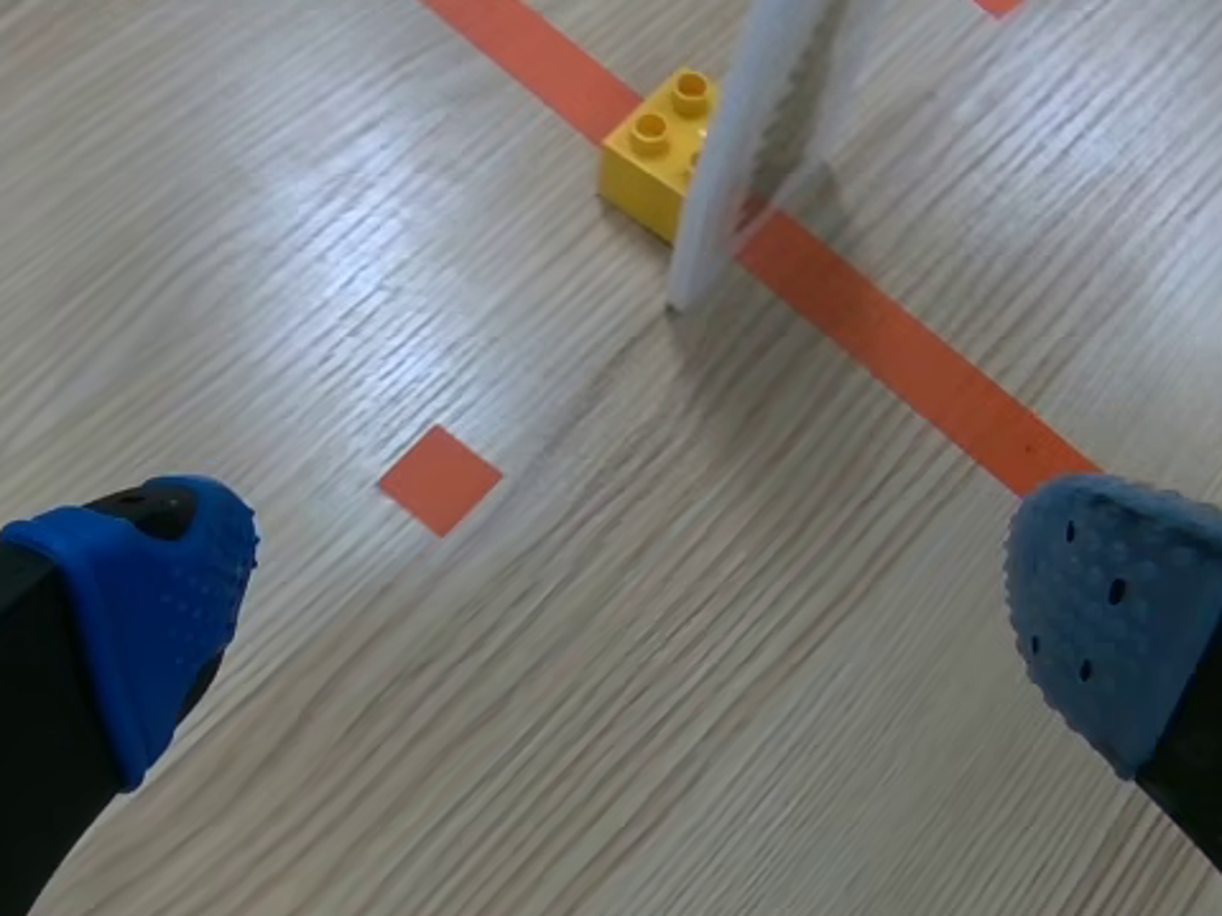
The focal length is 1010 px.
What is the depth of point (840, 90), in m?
0.23
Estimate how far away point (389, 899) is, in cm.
19.3
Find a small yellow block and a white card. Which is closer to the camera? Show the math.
Small yellow block: at (649, 159), depth ≈ 23.2 cm
White card: at (817, 6), depth ≈ 17.1 cm
Depths: 17.1 < 23.2
Answer: white card
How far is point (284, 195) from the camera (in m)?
0.24
